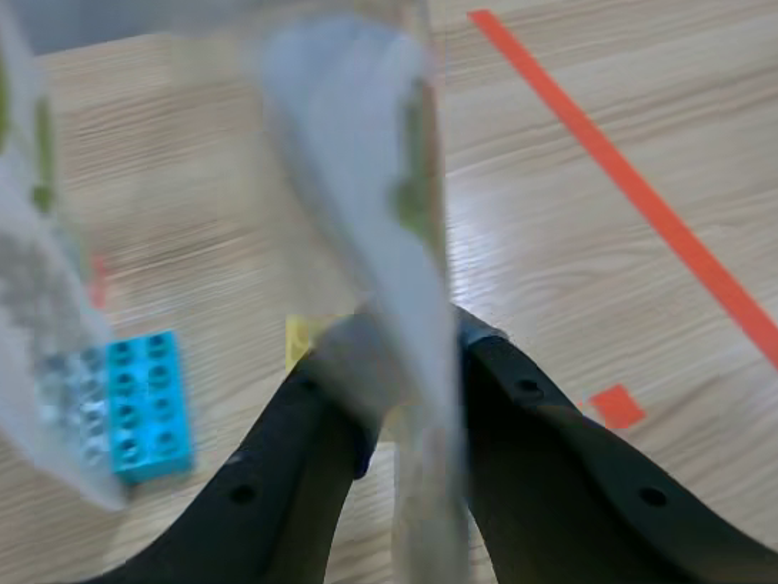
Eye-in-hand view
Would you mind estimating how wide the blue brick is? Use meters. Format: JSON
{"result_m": 0.030}
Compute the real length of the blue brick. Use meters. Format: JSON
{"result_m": 0.061}
